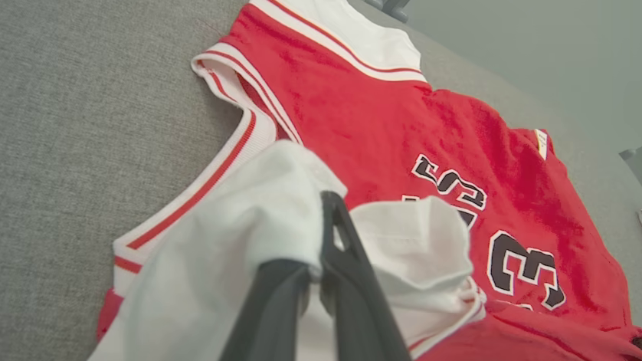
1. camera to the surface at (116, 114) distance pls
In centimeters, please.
The depth is 17.4cm.
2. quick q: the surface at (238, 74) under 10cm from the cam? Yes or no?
No
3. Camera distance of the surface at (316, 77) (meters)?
Approximately 0.249m.
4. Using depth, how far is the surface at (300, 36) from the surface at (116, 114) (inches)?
Just about 5.3in.
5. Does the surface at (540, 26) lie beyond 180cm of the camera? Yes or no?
No
